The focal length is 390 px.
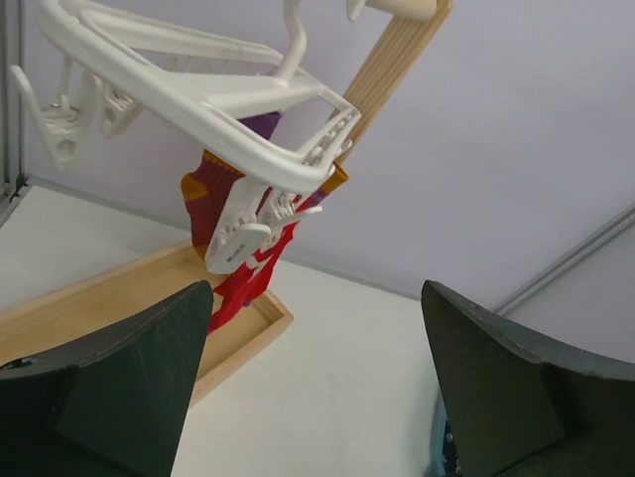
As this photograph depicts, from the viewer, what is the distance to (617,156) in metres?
0.772

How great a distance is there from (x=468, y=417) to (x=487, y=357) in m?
0.023

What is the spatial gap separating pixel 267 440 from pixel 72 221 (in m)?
0.501

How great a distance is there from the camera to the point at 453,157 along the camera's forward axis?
749mm

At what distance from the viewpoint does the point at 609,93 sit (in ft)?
2.211

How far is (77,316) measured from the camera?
56.2 cm

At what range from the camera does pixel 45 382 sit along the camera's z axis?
0.200 feet

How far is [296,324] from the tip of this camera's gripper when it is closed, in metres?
0.639

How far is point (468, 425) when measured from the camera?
10.5 cm

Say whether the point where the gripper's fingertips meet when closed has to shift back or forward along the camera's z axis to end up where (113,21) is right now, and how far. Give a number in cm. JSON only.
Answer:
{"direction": "forward", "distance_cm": 2.8}

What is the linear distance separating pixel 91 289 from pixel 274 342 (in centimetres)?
31.3

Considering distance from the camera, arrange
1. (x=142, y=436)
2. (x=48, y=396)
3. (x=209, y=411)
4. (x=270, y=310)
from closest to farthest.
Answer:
(x=48, y=396)
(x=142, y=436)
(x=209, y=411)
(x=270, y=310)

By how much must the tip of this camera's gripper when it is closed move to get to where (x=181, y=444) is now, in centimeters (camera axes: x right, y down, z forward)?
(-18.6, 25.5, 37.7)

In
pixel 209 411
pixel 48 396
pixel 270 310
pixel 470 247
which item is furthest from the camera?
pixel 470 247

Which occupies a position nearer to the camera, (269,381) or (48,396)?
(48,396)

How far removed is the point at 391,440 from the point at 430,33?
0.643m

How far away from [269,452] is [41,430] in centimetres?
59.0

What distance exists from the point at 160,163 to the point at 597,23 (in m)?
0.757

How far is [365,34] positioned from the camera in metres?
0.584

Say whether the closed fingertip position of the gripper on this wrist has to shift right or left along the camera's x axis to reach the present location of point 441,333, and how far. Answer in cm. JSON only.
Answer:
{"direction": "right", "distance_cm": 4.2}

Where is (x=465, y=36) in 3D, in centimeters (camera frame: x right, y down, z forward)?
(22.6, -31.9, 59.3)

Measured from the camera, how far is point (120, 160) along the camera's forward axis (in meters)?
0.708

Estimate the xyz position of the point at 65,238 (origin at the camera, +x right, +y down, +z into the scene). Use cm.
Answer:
(-42.8, -1.0, 65.3)

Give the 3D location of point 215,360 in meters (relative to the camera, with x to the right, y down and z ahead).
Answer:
(-0.166, 0.186, 0.625)

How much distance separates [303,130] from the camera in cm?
68.7

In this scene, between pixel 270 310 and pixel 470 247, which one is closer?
pixel 270 310

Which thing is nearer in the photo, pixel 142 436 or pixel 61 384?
pixel 61 384
